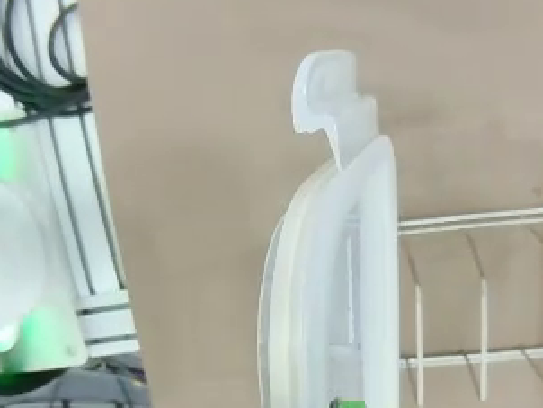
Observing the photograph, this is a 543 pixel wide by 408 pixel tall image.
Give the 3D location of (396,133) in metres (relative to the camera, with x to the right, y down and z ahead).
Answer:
(0.072, -0.042, 0.379)

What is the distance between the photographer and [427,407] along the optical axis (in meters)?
0.406

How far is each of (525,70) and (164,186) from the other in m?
0.228

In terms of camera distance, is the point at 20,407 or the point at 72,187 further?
the point at 20,407

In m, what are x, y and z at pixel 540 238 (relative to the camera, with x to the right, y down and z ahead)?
(0.164, 0.018, 0.377)

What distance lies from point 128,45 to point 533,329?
308mm

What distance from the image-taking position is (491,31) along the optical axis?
36.0 centimetres

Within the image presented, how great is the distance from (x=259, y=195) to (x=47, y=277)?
27.0cm

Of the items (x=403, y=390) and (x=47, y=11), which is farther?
(x=47, y=11)

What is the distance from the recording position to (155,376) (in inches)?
16.78

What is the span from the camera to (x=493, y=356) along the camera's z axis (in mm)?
392

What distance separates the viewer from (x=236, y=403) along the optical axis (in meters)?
0.423

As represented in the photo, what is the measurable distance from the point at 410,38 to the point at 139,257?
8.42 inches

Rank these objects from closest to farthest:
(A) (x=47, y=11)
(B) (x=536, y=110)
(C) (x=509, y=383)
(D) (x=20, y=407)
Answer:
(B) (x=536, y=110), (C) (x=509, y=383), (A) (x=47, y=11), (D) (x=20, y=407)

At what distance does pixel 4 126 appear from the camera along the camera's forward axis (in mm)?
554

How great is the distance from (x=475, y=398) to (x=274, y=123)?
218 millimetres

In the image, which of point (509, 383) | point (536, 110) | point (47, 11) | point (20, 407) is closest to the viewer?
point (536, 110)

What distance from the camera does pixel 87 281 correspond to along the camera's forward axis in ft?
1.877

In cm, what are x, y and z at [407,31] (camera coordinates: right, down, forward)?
(7.7, -10.1, 36.6)

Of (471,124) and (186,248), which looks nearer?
(471,124)

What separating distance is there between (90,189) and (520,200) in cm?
35.6

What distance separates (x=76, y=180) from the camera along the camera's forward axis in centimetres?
55.7

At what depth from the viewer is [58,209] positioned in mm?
561
